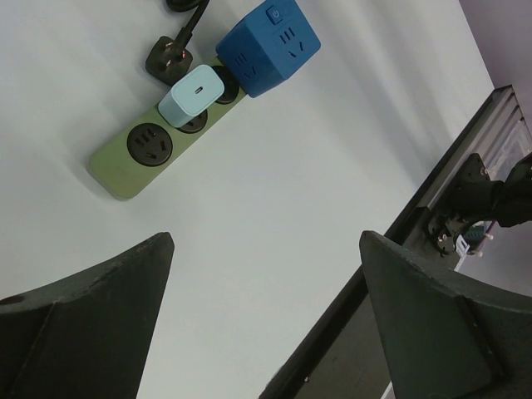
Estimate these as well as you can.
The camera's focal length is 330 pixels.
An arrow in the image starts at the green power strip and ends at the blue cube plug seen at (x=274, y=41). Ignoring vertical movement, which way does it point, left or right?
right
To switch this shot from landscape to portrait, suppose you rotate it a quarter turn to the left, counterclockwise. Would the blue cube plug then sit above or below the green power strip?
above
